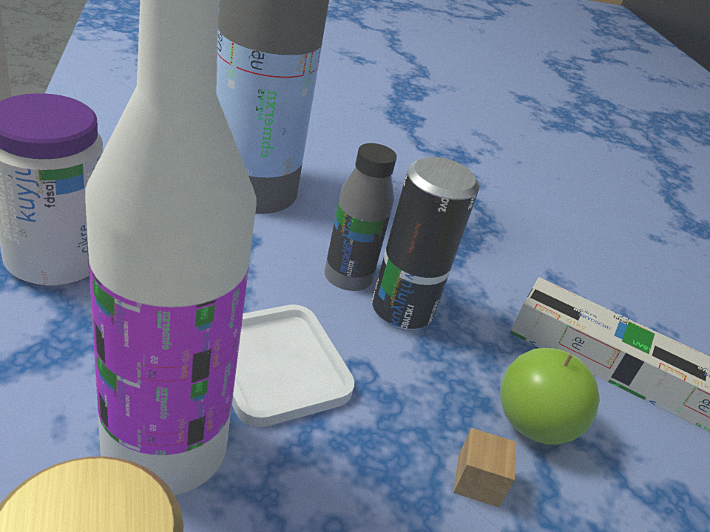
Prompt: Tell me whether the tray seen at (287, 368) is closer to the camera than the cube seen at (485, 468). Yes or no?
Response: no

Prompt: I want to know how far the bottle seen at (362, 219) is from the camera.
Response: ~53.4 centimetres

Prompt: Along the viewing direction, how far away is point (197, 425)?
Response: ~37.0 centimetres

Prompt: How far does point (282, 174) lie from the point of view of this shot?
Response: ~62.5 centimetres

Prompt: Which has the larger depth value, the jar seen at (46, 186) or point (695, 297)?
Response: point (695, 297)

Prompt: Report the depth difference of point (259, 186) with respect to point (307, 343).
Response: ~10.6 centimetres

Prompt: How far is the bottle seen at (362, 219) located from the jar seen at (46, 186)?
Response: ~22.5 centimetres

